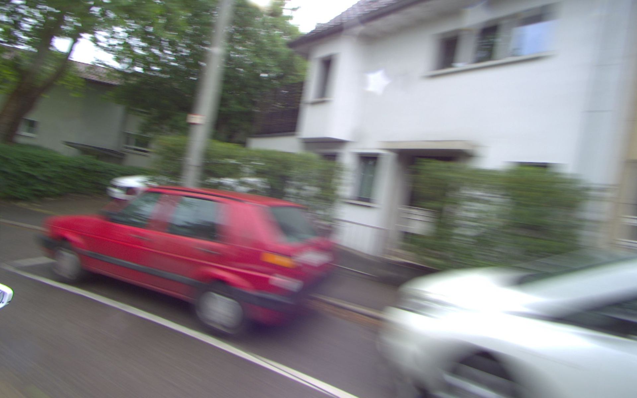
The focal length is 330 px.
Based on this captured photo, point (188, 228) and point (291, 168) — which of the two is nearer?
point (188, 228)

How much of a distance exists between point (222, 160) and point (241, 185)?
691mm

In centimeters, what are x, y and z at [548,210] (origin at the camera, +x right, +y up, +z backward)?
(333, -4, -477)

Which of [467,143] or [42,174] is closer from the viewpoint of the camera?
[467,143]

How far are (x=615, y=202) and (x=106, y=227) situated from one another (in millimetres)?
7616

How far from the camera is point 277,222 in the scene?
132 inches

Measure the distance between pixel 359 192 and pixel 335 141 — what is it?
1720 mm

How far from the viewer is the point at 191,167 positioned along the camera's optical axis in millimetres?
7194

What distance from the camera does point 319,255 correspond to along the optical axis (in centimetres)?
385

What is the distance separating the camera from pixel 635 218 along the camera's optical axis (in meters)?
5.33

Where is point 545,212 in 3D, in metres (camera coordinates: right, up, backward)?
(3.85, -0.08, -5.59)

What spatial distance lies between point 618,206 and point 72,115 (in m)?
27.7

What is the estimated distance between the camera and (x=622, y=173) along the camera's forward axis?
5.31 meters

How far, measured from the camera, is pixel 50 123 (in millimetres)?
21864

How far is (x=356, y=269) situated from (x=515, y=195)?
3.27m

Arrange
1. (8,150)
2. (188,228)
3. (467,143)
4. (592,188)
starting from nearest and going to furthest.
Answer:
1. (188,228)
2. (592,188)
3. (467,143)
4. (8,150)

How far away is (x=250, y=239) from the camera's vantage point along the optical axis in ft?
10.5

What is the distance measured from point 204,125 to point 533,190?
21.1 ft

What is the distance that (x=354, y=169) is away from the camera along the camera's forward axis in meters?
9.72

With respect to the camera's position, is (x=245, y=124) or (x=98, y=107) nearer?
(x=245, y=124)

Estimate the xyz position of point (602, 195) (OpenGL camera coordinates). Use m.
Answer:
(4.71, 0.20, -5.47)

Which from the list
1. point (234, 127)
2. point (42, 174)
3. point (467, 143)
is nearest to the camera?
point (467, 143)

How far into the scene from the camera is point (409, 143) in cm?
759
